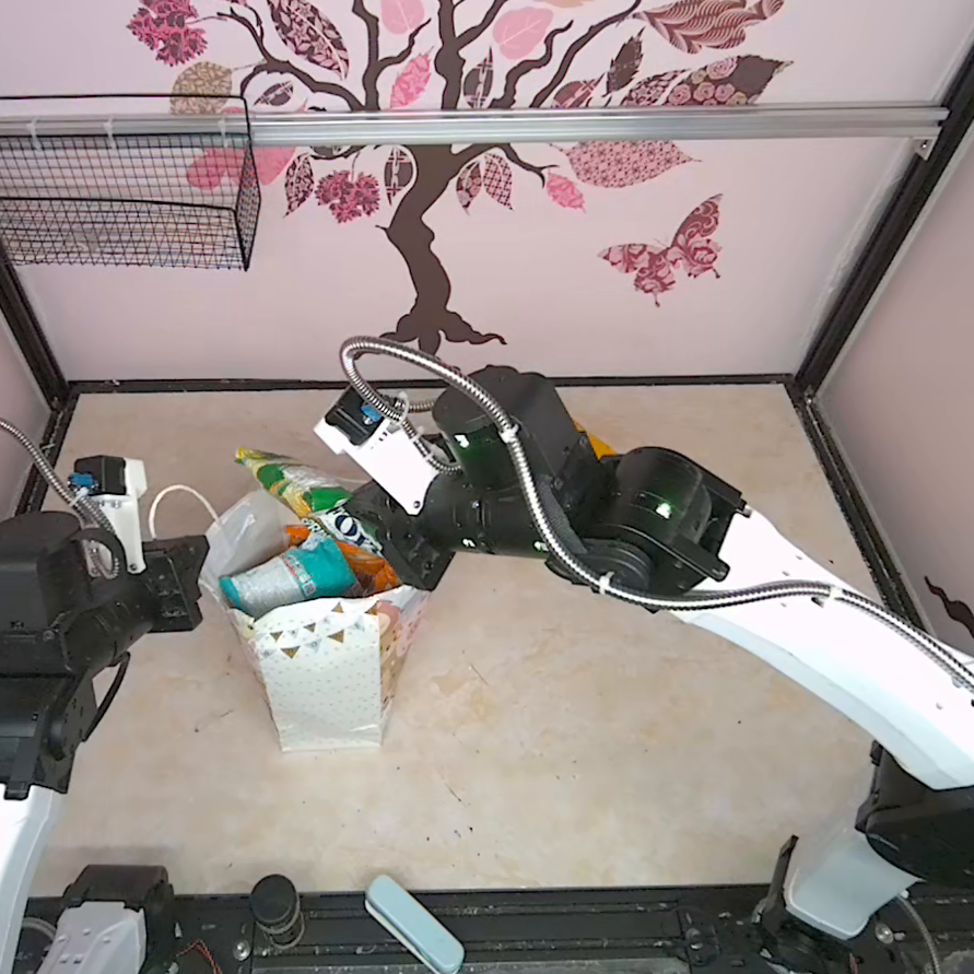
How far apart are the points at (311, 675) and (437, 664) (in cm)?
24.4
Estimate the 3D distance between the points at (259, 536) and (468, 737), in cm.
32.7
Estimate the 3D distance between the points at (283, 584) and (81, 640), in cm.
27.2
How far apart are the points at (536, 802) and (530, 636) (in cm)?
19.3
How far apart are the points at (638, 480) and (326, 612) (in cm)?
35.2
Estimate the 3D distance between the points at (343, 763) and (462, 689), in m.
0.16
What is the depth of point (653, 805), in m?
0.84
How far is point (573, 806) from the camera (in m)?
0.85
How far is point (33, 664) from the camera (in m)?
0.51
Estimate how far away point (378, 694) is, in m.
0.80
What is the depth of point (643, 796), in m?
0.85
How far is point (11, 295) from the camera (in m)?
1.09
